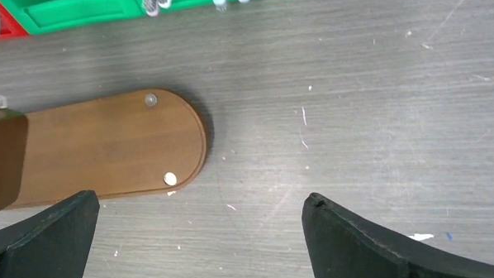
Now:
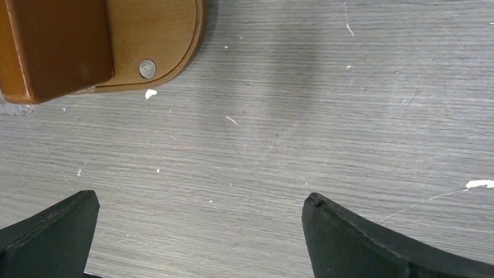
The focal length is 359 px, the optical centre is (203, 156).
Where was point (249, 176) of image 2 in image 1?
[248, 246]
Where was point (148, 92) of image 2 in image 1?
[170, 191]
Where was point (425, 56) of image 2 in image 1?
[354, 158]
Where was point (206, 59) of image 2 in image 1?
[210, 167]
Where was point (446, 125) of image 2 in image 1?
[376, 201]
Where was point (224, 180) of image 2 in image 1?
[229, 251]
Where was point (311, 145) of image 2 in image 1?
[289, 221]
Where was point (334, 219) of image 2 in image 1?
on the gripper
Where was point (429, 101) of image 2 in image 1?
[363, 186]
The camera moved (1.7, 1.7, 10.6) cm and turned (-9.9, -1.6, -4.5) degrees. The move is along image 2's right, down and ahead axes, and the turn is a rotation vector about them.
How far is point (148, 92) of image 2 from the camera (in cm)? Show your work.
Same point in image 1: (170, 191)
Lens distortion: small
Corrected for the turn = (170, 191) rotated by (9.9, 1.6, 4.5) degrees = (180, 127)
Parallax in y = 127 − 92 = 35 px
Pixels from centre = 127 − 156 = -29 px
Depth = (focal length × move down − pixels from centre × move ahead) ÷ parallax = (359 × 1.7 − (-29) × 10.6) ÷ 35 = (610.3 − (-307.4)) ÷ 35 = 917.7 ÷ 35 = 26.2 cm
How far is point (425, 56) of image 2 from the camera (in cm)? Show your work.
Same point in image 1: (354, 158)
Lens distortion: small
Corrected for the turn = (354, 158) rotated by (9.9, 1.6, 4.5) degrees = (370, 108)
Parallax in x = 370 − 425 = -55 px
Pixels from centre = 370 − 203 = 167 px
Depth = (focal length × move right − pixels from centre × move ahead) ÷ parallax = (359 × 1.7 − 167 × 10.6) ÷ (-55) = (610.3 − 1770.2) ÷ (-55) = -1159.9 ÷ (-55) = 21.1 cm
